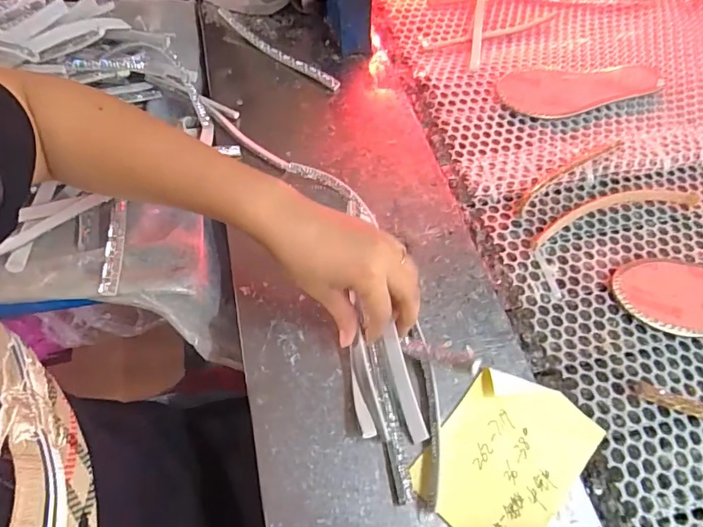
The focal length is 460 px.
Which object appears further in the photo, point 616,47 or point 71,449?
point 616,47

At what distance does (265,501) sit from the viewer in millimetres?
334

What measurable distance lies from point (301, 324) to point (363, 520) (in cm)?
16.0

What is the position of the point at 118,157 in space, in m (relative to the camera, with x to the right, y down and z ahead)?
(-0.163, -0.074, 0.320)

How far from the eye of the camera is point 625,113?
0.581m

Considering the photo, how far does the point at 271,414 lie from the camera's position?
361 millimetres

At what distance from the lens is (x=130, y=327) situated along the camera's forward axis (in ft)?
2.282

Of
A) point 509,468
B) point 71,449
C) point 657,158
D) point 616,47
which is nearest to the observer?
point 71,449

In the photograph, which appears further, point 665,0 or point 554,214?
point 665,0

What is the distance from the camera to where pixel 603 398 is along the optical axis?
389mm

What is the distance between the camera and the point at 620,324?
439mm

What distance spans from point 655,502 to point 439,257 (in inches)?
10.26

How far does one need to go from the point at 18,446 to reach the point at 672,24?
892 mm

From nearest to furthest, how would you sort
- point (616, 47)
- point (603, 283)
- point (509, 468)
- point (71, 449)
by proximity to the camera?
point (71, 449), point (509, 468), point (603, 283), point (616, 47)

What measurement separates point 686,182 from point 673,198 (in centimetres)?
3.7

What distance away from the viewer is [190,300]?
41.8 centimetres

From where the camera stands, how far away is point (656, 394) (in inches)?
15.41

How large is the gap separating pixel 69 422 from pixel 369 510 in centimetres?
20.6

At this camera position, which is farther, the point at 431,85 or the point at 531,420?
the point at 431,85

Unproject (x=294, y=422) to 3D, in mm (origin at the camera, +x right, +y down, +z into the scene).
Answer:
(-44, 124, 358)

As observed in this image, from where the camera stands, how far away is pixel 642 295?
0.447m

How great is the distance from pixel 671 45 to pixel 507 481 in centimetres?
65.4

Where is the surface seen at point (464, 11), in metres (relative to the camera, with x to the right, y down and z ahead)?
(0.170, -0.378, 0.688)
